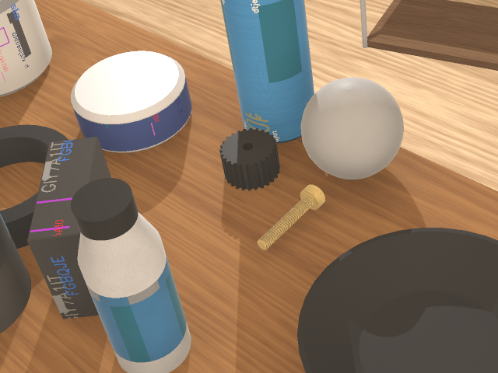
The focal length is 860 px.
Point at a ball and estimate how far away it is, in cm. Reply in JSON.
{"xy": [352, 128], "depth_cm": 52.3}
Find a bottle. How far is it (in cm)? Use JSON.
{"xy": [129, 279], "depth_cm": 42.1}
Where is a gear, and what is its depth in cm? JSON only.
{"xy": [250, 158], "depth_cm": 56.4}
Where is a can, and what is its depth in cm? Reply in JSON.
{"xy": [132, 101], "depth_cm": 60.7}
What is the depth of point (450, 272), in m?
0.49
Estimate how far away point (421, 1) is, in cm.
191.6
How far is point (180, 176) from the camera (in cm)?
59.6
